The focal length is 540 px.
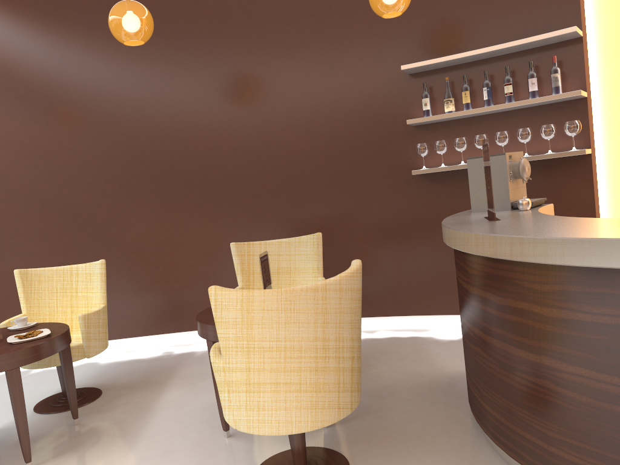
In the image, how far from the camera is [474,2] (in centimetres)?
436

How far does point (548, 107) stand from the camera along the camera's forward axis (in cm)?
418

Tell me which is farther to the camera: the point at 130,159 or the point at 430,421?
the point at 130,159

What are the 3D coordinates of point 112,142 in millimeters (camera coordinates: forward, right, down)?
(5191, -1905, -869)

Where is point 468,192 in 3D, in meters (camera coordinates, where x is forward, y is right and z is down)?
(4.57, 1.35, -0.34)

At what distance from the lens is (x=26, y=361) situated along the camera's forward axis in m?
2.99

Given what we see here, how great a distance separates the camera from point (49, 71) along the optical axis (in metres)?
5.13

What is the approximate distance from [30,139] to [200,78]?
176 cm

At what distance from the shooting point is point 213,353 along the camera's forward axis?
2.47m

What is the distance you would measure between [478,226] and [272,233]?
9.34ft

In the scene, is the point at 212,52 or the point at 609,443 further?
the point at 212,52

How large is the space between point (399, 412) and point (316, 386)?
1.11 metres

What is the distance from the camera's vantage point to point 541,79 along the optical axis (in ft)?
13.7

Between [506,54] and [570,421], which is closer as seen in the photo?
[570,421]

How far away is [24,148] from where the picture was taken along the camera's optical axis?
519 cm

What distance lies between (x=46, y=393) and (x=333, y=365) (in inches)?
120

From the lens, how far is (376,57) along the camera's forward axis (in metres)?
4.73

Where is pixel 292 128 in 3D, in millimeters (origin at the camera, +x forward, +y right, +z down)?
(5010, -161, -969)

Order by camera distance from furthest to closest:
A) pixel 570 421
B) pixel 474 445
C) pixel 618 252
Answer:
1. pixel 474 445
2. pixel 570 421
3. pixel 618 252

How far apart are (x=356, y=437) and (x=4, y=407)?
9.23 ft

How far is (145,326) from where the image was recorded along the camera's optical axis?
17.5 feet

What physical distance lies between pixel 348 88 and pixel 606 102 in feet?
7.33

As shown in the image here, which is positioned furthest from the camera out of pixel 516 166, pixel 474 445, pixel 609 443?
pixel 516 166
